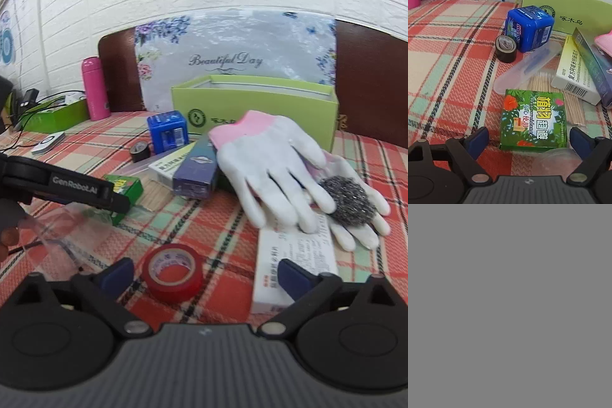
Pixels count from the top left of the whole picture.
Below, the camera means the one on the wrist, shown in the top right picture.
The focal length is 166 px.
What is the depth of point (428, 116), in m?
0.154
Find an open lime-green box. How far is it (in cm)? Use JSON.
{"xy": [578, 12], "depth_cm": 27.5}
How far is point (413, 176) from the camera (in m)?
0.051
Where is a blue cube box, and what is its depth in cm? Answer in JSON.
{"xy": [529, 27], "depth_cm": 21.9}
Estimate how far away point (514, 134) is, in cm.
14.1
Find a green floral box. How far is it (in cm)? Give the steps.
Pixel: (533, 120)
Edge pixels: (500, 120), (565, 121)
Span in the image = sqrt((565 - 500)^2 + (121 - 120)^2) = 65 px
Actual span: about 6.1 cm
Depth = focal length * actual span / span in the image = 166 * 6.1 / 65 = 15.6 cm
